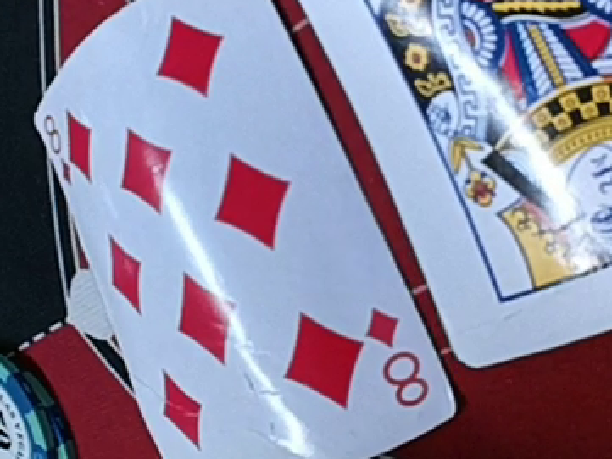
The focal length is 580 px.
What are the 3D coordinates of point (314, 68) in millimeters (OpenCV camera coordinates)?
(1, -25, 86)

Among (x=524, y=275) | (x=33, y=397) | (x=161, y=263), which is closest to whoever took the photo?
(x=524, y=275)

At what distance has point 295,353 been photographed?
8.6 cm

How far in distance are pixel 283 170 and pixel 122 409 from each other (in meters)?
0.065

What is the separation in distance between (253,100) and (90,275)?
53 mm

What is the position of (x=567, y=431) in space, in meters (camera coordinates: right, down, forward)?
(0.039, 0.031, 0.077)

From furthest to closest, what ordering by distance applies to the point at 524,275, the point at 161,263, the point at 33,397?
1. the point at 33,397
2. the point at 161,263
3. the point at 524,275

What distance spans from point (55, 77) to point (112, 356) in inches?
2.37

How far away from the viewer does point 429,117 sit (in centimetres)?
7.7

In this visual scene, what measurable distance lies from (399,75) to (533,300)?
3.6cm

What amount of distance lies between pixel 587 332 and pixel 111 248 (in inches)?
3.17

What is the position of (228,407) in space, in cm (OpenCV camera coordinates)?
(-1.3, 3.0, 9.2)

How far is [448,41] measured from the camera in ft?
0.241

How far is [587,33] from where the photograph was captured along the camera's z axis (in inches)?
2.54

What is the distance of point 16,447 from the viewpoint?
125 millimetres

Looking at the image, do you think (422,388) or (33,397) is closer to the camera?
(422,388)

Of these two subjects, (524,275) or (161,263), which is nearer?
(524,275)

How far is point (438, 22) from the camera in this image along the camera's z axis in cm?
7.4

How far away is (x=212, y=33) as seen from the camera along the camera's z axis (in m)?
0.089

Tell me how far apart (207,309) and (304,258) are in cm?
1.8

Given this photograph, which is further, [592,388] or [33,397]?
[33,397]

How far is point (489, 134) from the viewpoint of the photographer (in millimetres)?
73

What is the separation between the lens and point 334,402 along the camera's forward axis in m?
0.086
